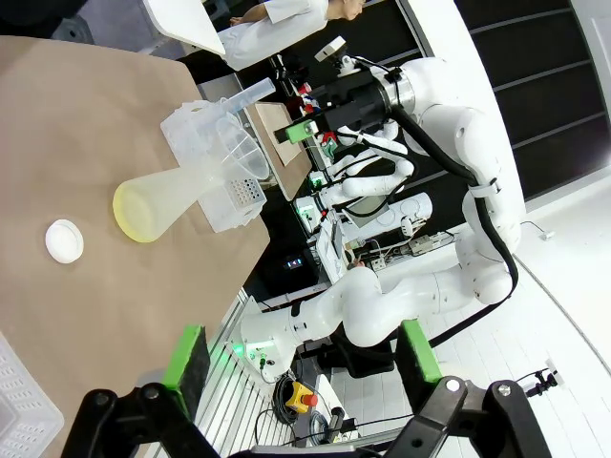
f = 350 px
Determine whether the point at <48, 317> is positioned farther from the camera than the point at <89, 326>.
Answer: no
I need to know which is nearer the camera, the point at <128, 421> or the point at <261, 364>.
Answer: the point at <128, 421>
Work out how far the point at <594, 229> is from the camera's viewpoint.
Answer: 3.316 m
Does the point at <261, 285> sit beyond the 5 m mark from the camera?
Answer: no
What's the z-distance of the point at <550, 273> from the camera?
Answer: 3.224 m
Estimate the distance that separates the point at <48, 317> and the point at <261, 364>.
Answer: 0.672 m
Let me check the distance from the point at <89, 326> to the point at <261, 285>.
Answer: 2.681 m
